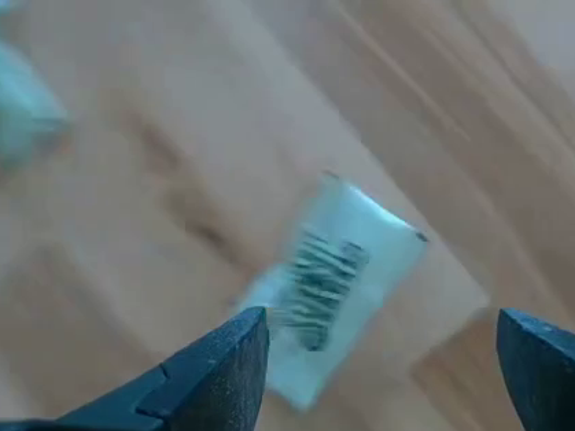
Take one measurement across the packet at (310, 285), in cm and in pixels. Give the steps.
True size ≈ 3.2 cm
Opposite edges: (276, 261), (367, 325)
Apparent size = sqrt((367 - 276)^2 + (325 - 261)^2) = 111 px
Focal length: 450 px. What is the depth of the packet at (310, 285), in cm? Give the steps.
Depth = focal length * true size / apparent size = 450 * 3.2 / 111 = 13.0 cm
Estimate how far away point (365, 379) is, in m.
0.130
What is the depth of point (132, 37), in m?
0.132
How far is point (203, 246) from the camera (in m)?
0.132
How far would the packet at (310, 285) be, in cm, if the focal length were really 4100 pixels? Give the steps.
Depth = focal length * true size / apparent size = 4100 * 3.2 / 111 = 118.2 cm
